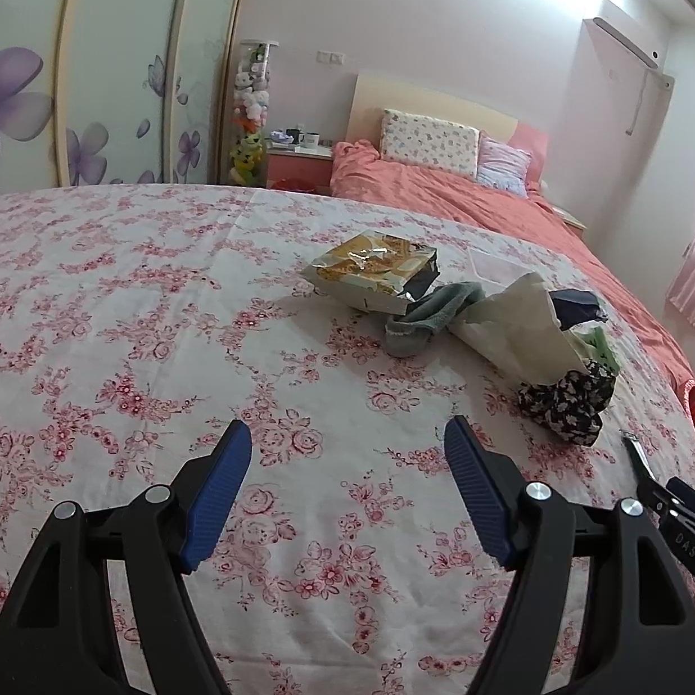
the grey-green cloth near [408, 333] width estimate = 0.03 meters
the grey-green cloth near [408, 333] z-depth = 0.24 meters
